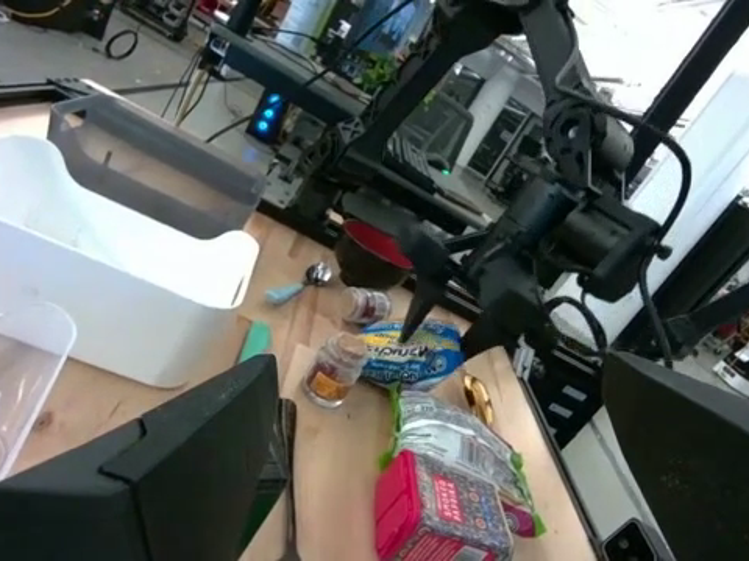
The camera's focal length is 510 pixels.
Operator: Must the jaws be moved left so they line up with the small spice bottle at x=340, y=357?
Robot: Yes.
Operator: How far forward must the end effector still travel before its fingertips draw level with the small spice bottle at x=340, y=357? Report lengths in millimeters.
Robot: That'd be 277 millimeters.
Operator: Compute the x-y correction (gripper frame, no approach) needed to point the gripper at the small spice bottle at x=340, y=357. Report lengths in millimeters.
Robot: Move 57 millimeters to the left and 144 millimeters down.
